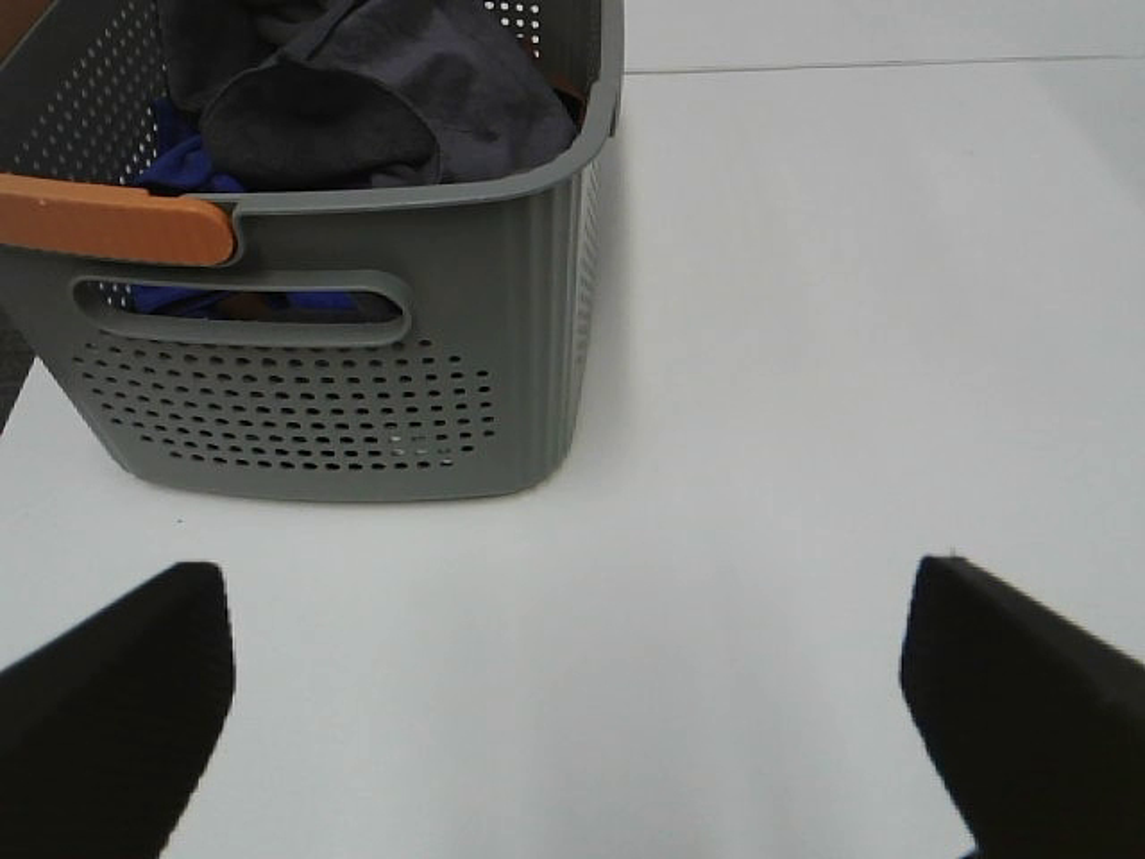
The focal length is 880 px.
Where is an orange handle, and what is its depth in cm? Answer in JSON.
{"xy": [108, 222], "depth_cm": 28.2}
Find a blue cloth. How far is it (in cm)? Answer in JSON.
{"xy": [188, 163], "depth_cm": 50.4}
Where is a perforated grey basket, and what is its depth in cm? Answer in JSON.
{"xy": [356, 396], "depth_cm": 36.3}
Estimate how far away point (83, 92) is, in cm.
44.0
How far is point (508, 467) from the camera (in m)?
0.414
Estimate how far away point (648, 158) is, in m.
0.632
